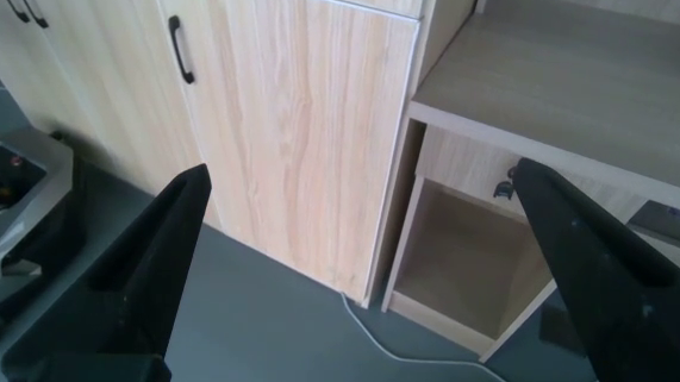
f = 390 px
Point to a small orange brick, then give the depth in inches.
I can't spot any small orange brick.

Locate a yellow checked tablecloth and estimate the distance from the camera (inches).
I don't see a yellow checked tablecloth.

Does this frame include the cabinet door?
Yes.

